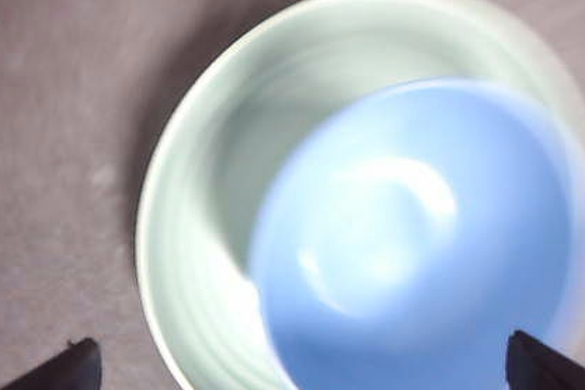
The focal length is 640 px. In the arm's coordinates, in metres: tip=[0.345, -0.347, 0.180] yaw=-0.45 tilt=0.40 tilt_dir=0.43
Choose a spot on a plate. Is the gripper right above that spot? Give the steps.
Plate: pixel (204, 191)
Going straight down, the gripper lands at: (219, 252)
Error right in the image ≈ -0.006 m
Error up in the image ≈ 0.026 m
Image right, in the arm's axes = (cos(yaw), sin(yaw)) = (cos(-0.45), sin(-0.45)) = (0.900, -0.435)
Image up, in the arm's axes = (-sin(yaw), cos(yaw)) = (0.435, 0.900)
Move = error right * image right + error up * image up = -0.006 * (0.900, -0.435) + 0.026 * (0.435, 0.900) = (0.006, 0.026) m
Target = tip + move = (0.345, -0.347) + (0.006, 0.026) = (0.351, -0.321) m
Length of the move = sqrt(0.006^2 + 0.026^2) = 0.027 m
Lined up (within 0.02 m)? 0.027 >= 0.02, so no
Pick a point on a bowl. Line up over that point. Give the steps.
Bowl: pixel (410, 254)
Going straight down, the gripper lands at: (219, 252)
Error right in the image ≈ 0.088 m
Error up in the image ≈ -0.005 m
Image right, in the arm's axes = (cos(yaw), sin(yaw)) = (cos(-0.45), sin(-0.45)) = (0.900, -0.435)
Image up, in the arm's axes = (-sin(yaw), cos(yaw)) = (0.435, 0.900)
Move = error right * image right + error up * image up = 0.088 * (0.900, -0.435) + (-0.005) * (0.435, 0.900) = (0.077, -0.043) m
Target = tip + move = (0.345, -0.347) + (0.077, -0.043) = (0.422, -0.390) m
Length of the move = sqrt(0.077^2 + (-0.043)^2) = 0.088 m
Lined up before the move (within 0.02 m)? 0.088 >= 0.02, so no
